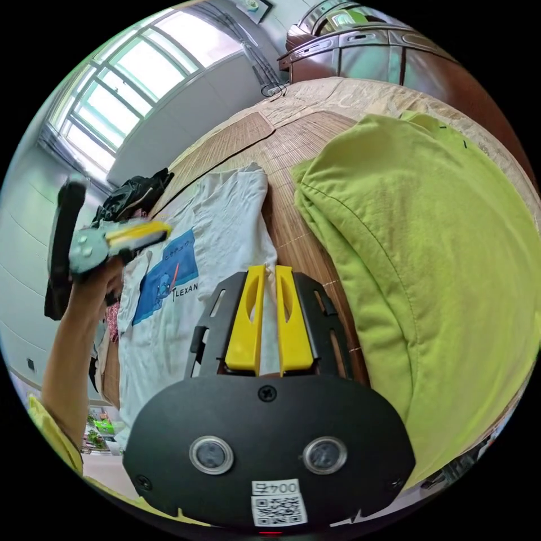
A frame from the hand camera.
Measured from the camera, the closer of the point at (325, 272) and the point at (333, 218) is the point at (333, 218).
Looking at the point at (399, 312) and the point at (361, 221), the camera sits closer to the point at (399, 312).
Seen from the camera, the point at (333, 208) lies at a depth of 136 mm.
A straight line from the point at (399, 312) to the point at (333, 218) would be 99 mm long.
